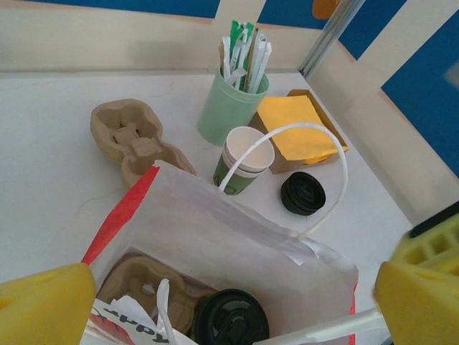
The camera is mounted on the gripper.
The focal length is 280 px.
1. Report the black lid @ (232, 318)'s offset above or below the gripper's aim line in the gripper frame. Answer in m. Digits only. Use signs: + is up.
-0.215
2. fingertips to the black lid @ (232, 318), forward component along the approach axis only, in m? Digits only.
0.147
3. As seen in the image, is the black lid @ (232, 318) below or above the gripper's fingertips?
below
